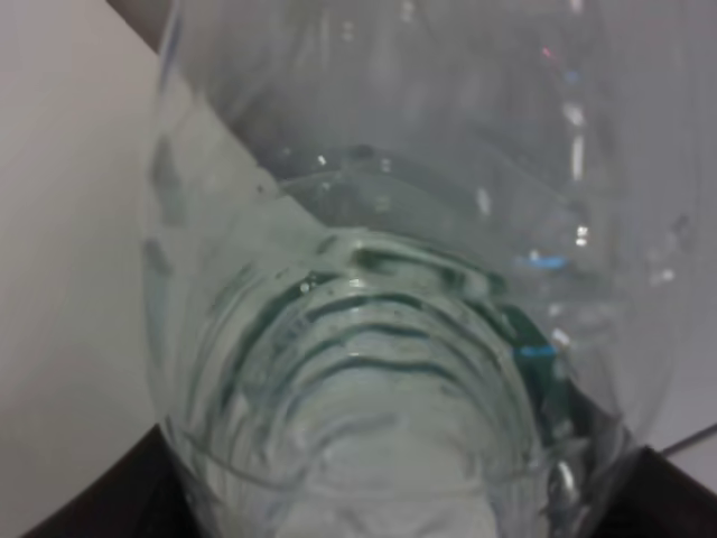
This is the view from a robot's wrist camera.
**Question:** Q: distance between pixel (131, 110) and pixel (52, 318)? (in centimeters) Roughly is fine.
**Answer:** 12 cm.

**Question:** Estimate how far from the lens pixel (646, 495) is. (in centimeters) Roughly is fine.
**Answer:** 11 cm.

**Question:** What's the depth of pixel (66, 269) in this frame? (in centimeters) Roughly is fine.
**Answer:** 27 cm.

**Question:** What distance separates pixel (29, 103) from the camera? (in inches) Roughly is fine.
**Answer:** 12 in.

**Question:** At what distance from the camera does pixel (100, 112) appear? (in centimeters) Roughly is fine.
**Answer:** 32 cm.

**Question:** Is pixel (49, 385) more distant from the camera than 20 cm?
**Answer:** Yes.

